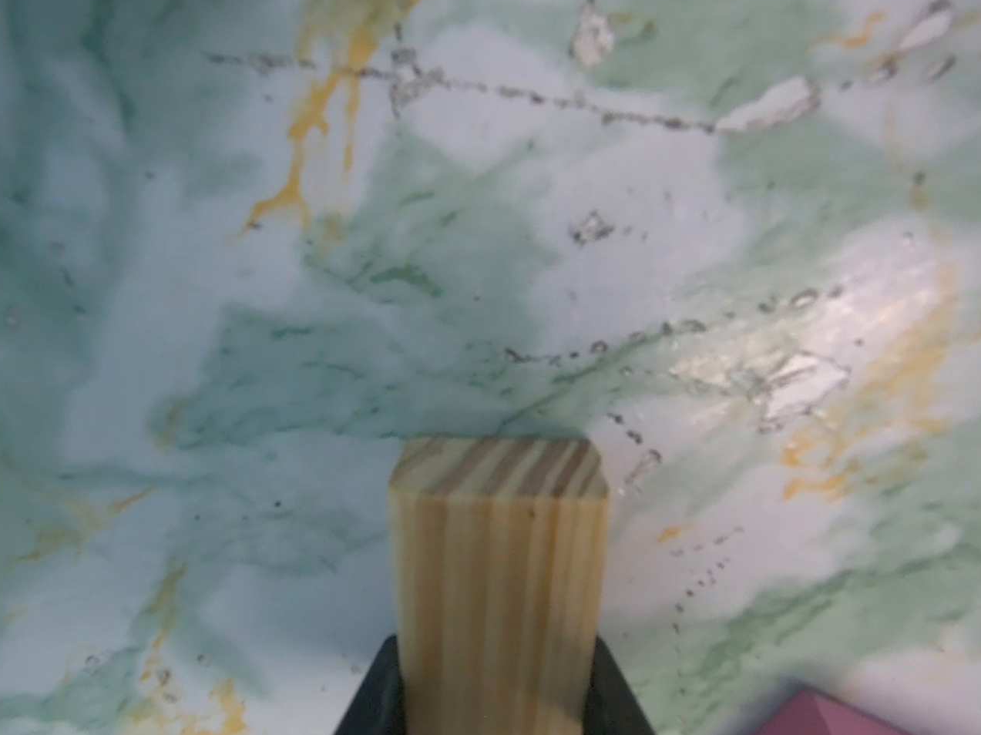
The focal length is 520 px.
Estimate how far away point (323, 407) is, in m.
0.079
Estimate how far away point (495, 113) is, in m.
0.062
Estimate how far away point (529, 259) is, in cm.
6.9
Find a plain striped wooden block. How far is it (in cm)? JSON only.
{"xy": [497, 508], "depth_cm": 6.8}
